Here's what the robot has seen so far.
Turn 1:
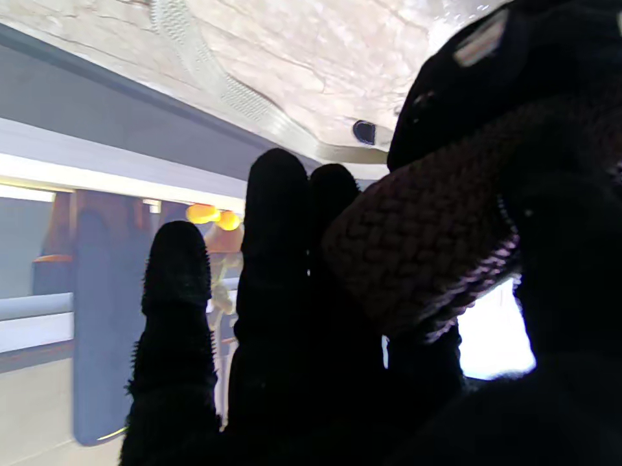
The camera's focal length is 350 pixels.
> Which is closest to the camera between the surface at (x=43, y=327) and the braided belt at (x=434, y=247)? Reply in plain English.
When the surface at (x=43, y=327) and the braided belt at (x=434, y=247) are compared by distance to the camera, the closer is the braided belt at (x=434, y=247).
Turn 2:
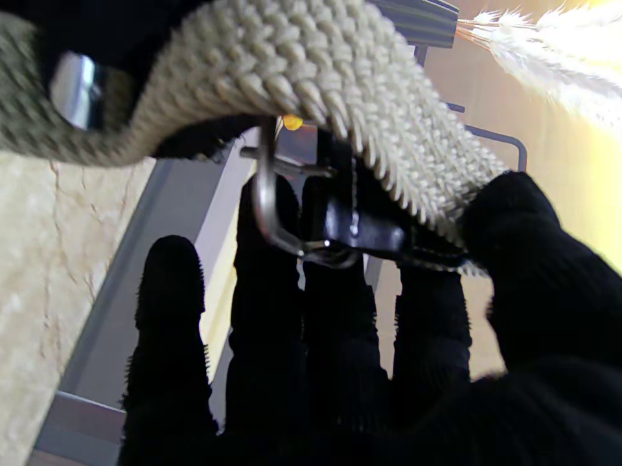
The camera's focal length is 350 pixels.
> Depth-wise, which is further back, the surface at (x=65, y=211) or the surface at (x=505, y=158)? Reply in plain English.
Depth comparison of the surface at (x=65, y=211) and the surface at (x=505, y=158): the farther is the surface at (x=505, y=158).
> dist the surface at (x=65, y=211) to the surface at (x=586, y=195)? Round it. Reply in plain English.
The straight-line distance between the surface at (x=65, y=211) and the surface at (x=586, y=195) is 0.56 m.
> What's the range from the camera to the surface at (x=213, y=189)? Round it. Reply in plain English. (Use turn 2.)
Looking through the camera, the surface at (x=213, y=189) is about 0.44 m away.
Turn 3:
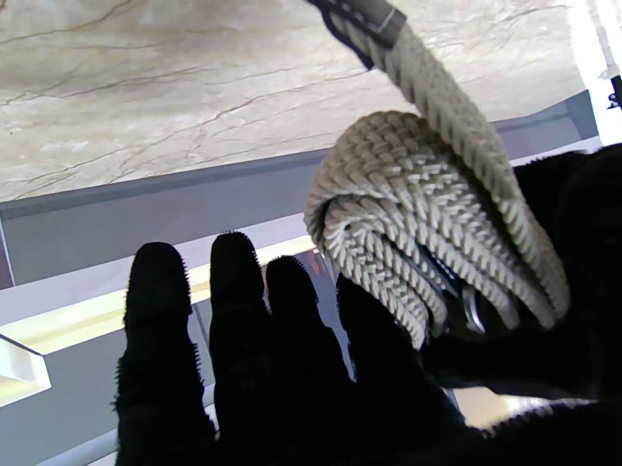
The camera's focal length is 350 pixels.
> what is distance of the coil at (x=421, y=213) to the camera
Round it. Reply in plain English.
The coil at (x=421, y=213) appears at a camera distance of 0.07 m.
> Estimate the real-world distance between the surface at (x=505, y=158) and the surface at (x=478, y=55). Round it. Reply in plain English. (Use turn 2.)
The Euclidean distance from the surface at (x=505, y=158) to the surface at (x=478, y=55) measures 0.16 m.
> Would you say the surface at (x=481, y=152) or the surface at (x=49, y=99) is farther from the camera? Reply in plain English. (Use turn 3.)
Of the surface at (x=481, y=152) and the surface at (x=49, y=99), the more remote from the camera is the surface at (x=49, y=99).
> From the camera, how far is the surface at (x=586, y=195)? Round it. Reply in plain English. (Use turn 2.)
The camera depth at the surface at (x=586, y=195) is 0.41 m.
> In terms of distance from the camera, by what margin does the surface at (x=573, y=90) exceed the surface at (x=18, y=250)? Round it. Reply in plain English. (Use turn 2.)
Along the viewing axis, the surface at (x=573, y=90) lies beyond the surface at (x=18, y=250) by 0.18 m.
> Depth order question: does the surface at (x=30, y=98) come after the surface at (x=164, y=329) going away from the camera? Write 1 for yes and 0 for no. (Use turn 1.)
1
